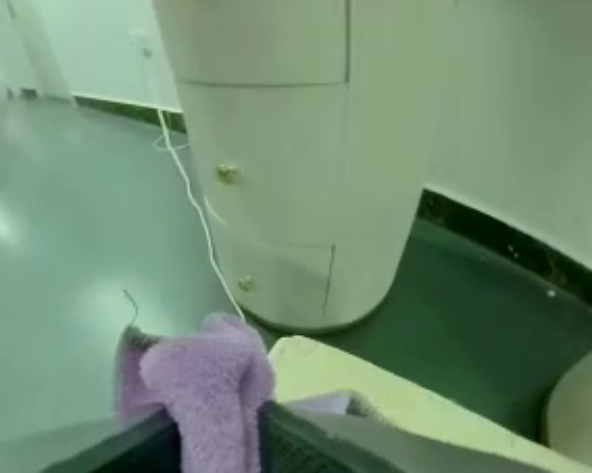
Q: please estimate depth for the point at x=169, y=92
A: 126.8 cm.
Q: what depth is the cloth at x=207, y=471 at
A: 7.8 cm.
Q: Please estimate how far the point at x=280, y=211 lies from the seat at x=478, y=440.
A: 32.8 cm.
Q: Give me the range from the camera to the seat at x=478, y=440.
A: 12.1 cm.
